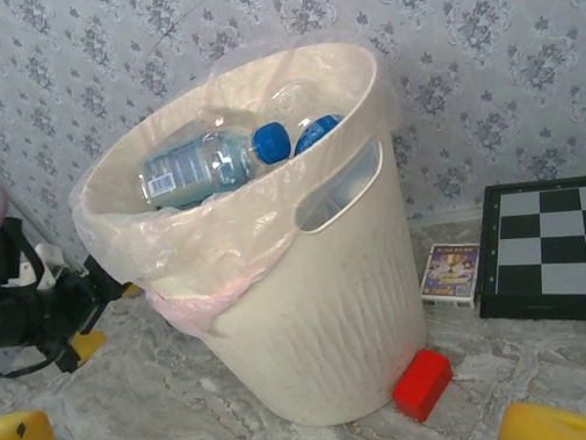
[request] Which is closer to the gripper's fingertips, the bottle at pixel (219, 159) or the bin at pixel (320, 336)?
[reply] the bin
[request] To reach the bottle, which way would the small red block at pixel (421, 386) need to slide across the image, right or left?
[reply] left
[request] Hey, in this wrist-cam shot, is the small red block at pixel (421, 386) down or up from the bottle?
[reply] down
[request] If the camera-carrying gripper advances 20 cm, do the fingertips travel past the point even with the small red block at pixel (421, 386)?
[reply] no
